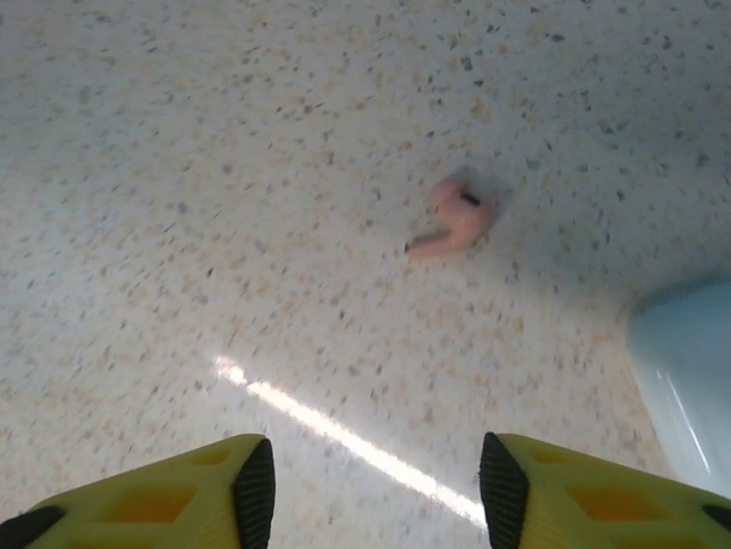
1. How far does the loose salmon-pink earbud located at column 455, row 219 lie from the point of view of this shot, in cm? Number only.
14.9
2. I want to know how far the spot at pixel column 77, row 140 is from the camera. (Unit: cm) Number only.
21.3
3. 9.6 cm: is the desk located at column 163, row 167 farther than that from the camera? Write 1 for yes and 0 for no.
1
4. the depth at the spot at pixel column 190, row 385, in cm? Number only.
20.1
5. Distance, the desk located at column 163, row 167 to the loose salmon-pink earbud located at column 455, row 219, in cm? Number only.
12.6
